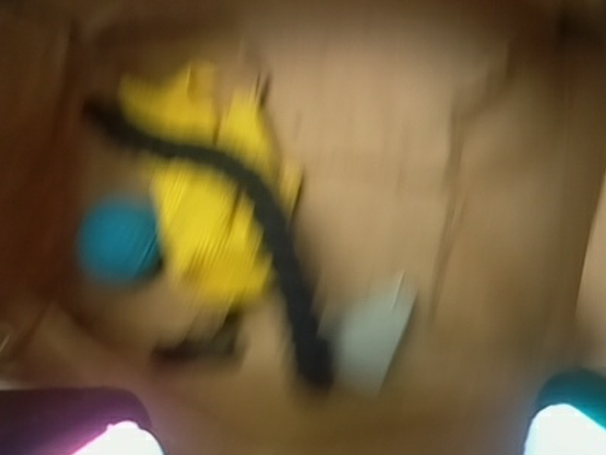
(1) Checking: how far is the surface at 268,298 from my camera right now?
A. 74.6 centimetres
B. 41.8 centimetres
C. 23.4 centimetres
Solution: C. 23.4 centimetres
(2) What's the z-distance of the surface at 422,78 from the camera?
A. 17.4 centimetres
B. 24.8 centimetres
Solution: B. 24.8 centimetres
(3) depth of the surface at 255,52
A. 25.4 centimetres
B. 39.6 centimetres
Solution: A. 25.4 centimetres
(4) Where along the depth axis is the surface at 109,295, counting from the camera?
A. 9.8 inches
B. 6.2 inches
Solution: A. 9.8 inches
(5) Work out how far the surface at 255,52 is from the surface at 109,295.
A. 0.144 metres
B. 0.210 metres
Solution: A. 0.144 metres
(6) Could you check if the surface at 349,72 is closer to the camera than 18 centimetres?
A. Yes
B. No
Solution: B. No
